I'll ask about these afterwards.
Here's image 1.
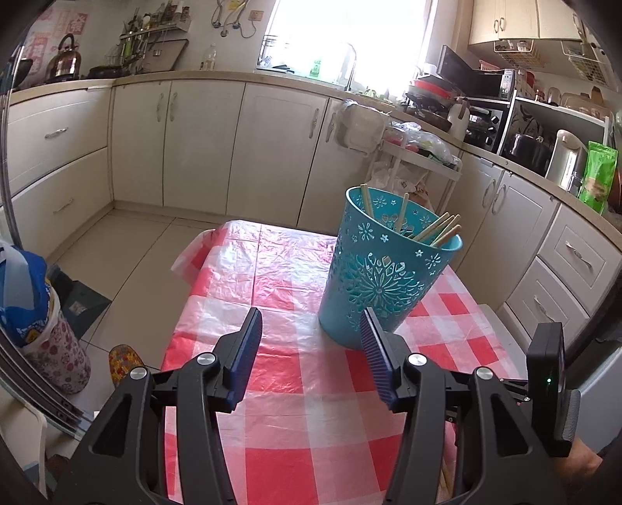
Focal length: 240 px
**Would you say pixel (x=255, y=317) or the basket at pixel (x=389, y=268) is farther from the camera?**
the basket at pixel (x=389, y=268)

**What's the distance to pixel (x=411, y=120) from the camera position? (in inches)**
36.9 in

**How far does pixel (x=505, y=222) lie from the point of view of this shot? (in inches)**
29.1 in

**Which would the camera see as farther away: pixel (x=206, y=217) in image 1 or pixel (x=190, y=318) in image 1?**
pixel (x=206, y=217) in image 1

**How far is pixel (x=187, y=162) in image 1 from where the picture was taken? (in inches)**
39.7 in

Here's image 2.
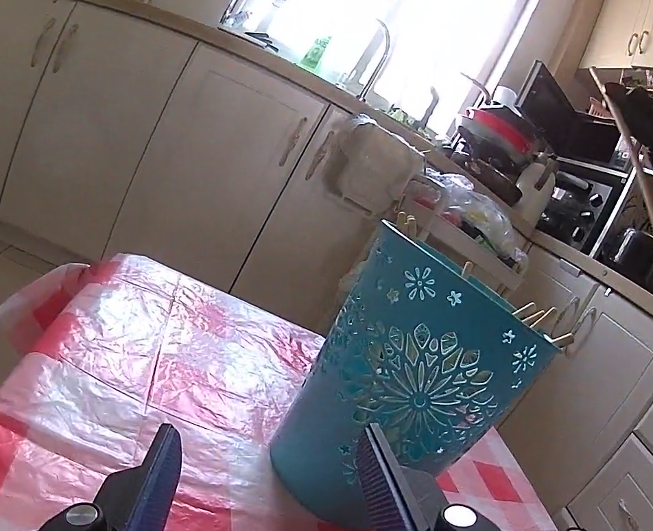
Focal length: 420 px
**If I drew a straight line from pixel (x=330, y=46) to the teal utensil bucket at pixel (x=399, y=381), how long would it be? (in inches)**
65.1 in

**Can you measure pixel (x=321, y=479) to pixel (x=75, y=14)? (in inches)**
47.5 in

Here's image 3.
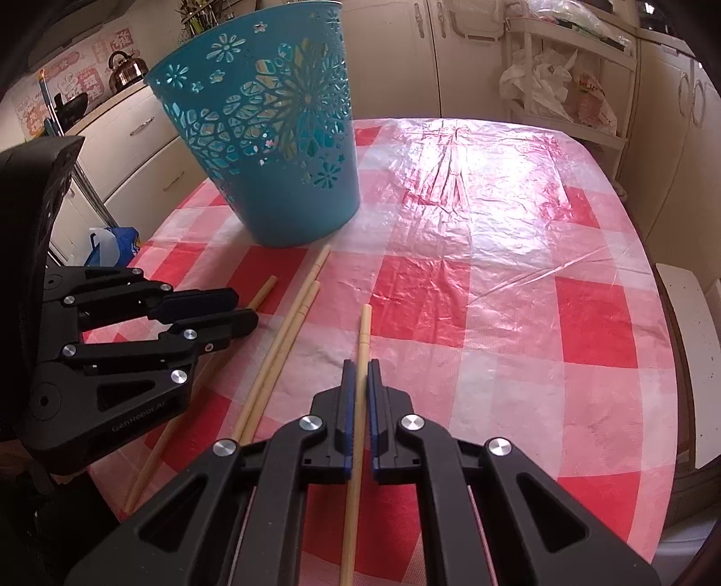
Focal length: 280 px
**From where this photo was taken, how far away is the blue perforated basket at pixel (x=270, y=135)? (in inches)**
4.9 in

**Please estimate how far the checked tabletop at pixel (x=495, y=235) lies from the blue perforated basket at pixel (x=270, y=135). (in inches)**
6.0 in

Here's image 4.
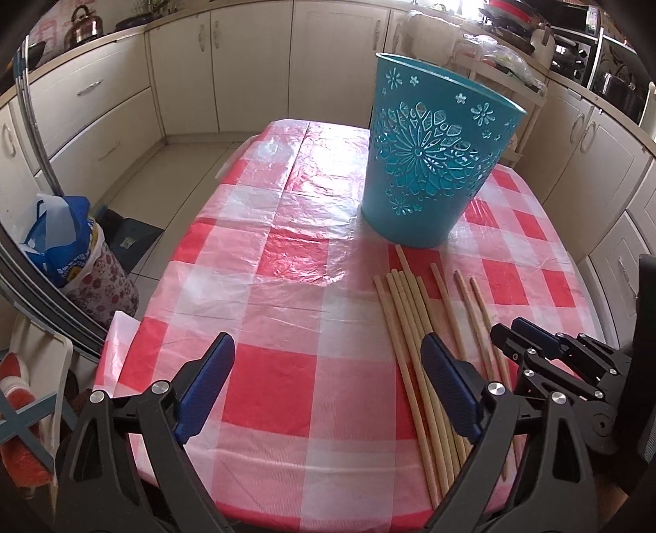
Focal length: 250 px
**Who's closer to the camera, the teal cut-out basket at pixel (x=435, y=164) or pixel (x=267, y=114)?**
the teal cut-out basket at pixel (x=435, y=164)

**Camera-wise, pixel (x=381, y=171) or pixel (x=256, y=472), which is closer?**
pixel (x=256, y=472)

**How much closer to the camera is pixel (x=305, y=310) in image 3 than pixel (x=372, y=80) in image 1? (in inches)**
45.2 in

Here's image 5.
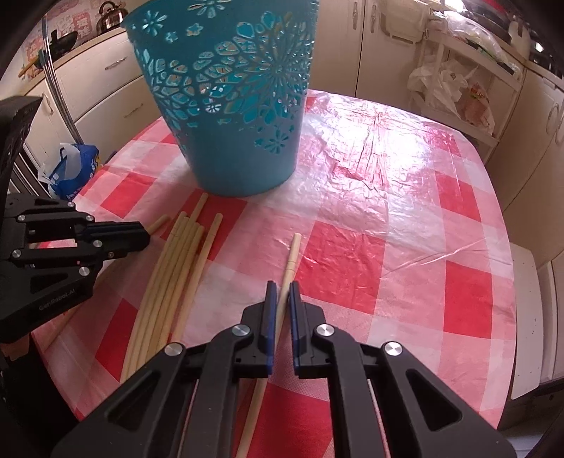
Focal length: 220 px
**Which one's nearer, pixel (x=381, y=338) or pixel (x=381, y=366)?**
pixel (x=381, y=366)

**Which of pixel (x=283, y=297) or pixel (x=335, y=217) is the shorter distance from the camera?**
pixel (x=283, y=297)

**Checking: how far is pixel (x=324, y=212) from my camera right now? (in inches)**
6.4 in

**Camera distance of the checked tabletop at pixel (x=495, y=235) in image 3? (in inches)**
6.6 in

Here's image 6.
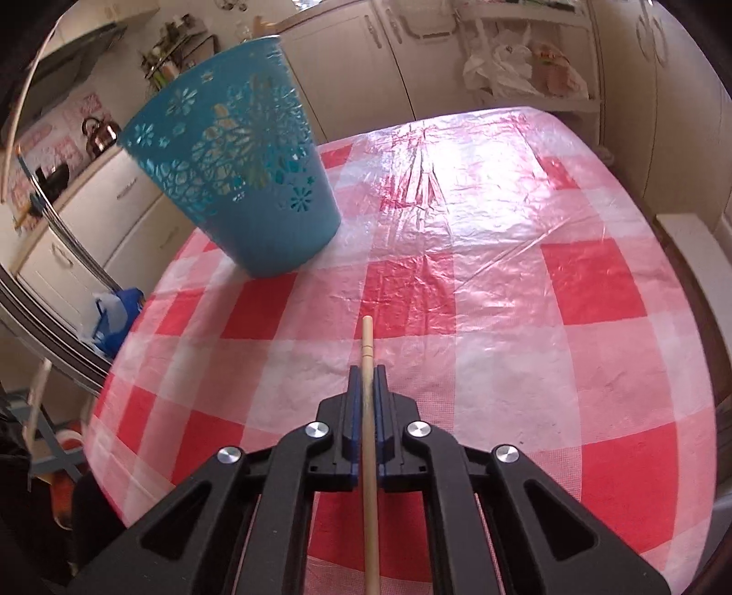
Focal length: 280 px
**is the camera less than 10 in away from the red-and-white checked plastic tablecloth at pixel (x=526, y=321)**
yes

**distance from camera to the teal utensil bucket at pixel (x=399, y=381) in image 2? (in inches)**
7.7 in

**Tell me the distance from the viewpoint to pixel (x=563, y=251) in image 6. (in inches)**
5.3 in

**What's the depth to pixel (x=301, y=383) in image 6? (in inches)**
5.7 in

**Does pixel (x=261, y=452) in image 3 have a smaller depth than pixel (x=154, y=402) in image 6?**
yes

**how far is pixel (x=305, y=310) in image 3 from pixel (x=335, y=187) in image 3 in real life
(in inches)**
3.3 in

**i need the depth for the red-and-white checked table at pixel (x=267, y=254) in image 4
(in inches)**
8.3 in

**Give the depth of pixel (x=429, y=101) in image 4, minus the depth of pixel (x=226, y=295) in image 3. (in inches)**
-1.4 in

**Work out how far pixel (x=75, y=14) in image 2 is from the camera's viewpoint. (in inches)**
32.9 in

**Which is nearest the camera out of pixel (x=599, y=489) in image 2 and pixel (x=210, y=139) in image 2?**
pixel (x=599, y=489) in image 2

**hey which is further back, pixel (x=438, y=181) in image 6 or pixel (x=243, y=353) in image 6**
pixel (x=438, y=181) in image 6

